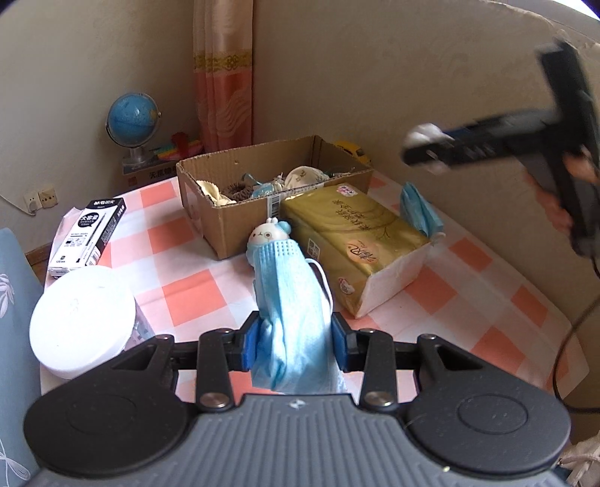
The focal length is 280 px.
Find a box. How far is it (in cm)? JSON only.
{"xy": [369, 254], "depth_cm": 23.1}
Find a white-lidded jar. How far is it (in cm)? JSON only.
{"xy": [88, 317], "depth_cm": 15.4}
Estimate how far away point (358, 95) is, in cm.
47.9
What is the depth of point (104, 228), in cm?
30.5
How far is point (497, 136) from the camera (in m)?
0.138
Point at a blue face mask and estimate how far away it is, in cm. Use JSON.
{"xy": [417, 212], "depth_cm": 31.9}
